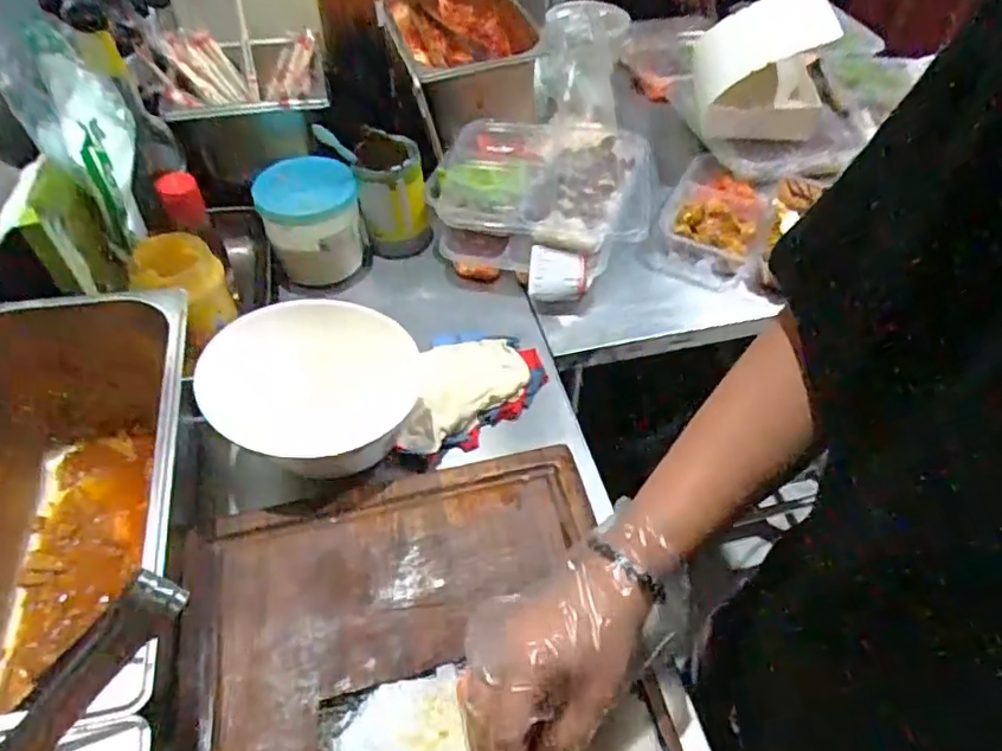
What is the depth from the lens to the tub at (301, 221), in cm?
73.0
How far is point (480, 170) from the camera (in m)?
0.75
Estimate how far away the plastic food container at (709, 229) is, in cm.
81.0
